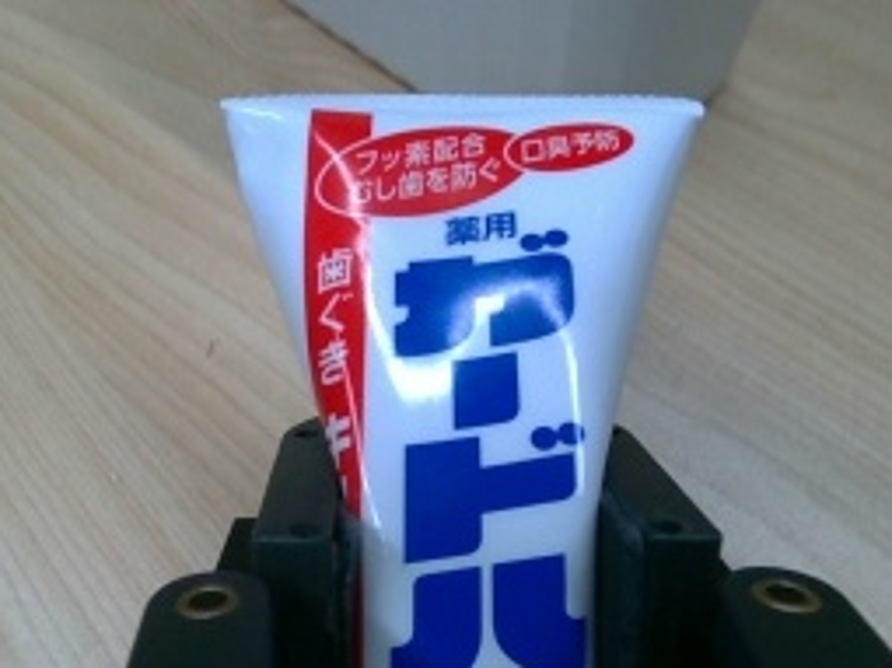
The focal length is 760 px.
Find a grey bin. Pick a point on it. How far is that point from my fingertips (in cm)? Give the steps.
Where the fingertips would meet: at (447, 463), depth ≈ 11.2 cm
Grey bin: at (529, 36), depth ≈ 15.6 cm
Forward = object depth - fingertip depth = 15.6 - 11.2 = 4.4 cm
Right of the fingertips ≈ 2.1 cm
Down from the fingertips ≈ -8.5 cm
Total distance = √(forward² + right² + down²) = √(4.4² + 2.1² + (-8.5)²) = 9.8 cm
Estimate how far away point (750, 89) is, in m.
0.198
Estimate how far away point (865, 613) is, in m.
0.145
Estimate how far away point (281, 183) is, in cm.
7.9
